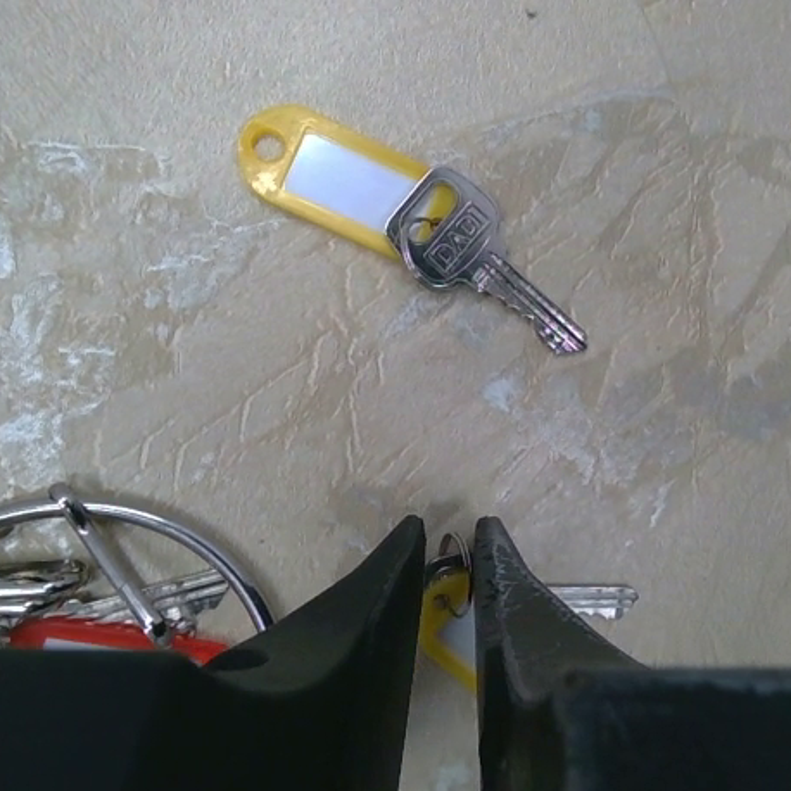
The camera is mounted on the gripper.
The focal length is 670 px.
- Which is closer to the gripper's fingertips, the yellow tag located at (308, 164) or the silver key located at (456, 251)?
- The silver key
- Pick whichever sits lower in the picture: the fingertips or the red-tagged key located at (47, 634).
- The red-tagged key located at (47, 634)
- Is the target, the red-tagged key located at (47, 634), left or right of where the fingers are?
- Left
